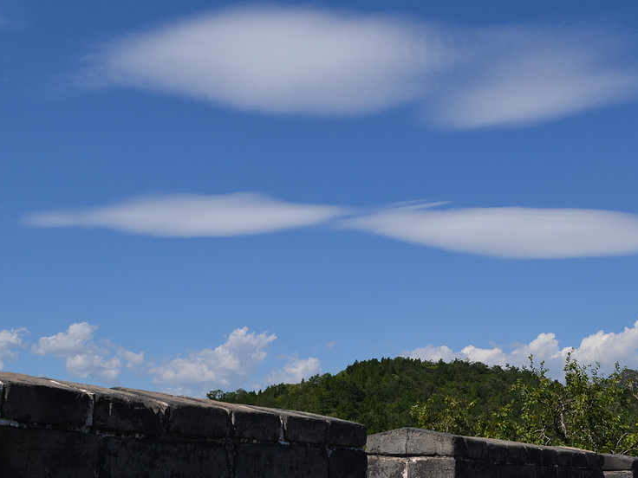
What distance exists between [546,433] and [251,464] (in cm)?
1971

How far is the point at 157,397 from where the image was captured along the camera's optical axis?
2.82 metres

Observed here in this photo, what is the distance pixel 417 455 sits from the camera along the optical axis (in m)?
4.35

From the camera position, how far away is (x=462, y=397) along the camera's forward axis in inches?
1318

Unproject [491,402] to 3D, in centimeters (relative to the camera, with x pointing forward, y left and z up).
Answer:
(4695, -1029, -977)

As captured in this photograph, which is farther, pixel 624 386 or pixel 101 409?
pixel 624 386

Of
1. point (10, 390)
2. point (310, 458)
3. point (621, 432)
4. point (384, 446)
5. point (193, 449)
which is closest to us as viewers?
point (10, 390)

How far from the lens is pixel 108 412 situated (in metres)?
2.48

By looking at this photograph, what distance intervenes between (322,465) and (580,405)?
18588 millimetres

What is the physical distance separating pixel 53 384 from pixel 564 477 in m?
4.30

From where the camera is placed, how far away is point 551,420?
20.9 meters

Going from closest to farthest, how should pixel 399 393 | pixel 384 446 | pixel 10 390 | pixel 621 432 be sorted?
pixel 10 390 → pixel 384 446 → pixel 621 432 → pixel 399 393

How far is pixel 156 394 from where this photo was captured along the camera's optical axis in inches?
113

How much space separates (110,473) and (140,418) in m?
0.19

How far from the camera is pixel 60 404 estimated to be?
2355 mm

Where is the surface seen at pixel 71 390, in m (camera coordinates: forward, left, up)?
(2.40, 0.74, -0.45)

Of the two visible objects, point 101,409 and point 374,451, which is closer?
point 101,409

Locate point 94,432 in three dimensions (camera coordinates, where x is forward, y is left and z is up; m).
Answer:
(2.44, 0.68, -0.59)

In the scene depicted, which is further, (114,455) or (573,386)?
(573,386)

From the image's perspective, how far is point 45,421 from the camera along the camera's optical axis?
7.62ft

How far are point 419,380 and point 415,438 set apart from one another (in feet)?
205

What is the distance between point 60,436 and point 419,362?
2830 inches

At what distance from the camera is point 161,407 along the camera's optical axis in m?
2.66
